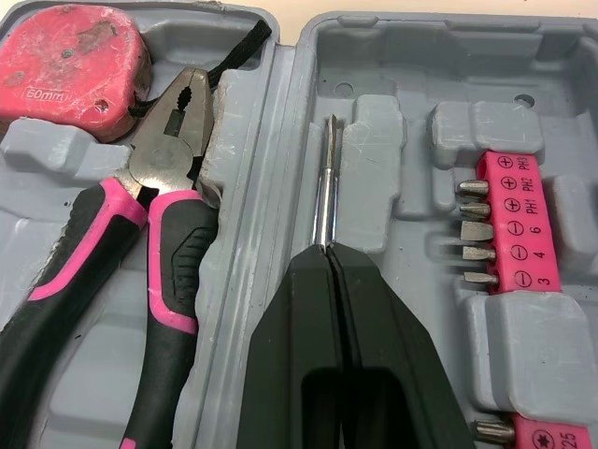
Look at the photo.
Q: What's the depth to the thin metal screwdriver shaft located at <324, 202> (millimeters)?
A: ~115 millimeters
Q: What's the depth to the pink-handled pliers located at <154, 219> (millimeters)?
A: ~111 millimeters
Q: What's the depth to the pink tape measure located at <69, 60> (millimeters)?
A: ~140 millimeters
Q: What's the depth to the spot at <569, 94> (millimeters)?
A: ~142 millimeters
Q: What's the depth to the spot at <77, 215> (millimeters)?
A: ~115 millimeters
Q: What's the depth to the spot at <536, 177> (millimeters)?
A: ~114 millimeters
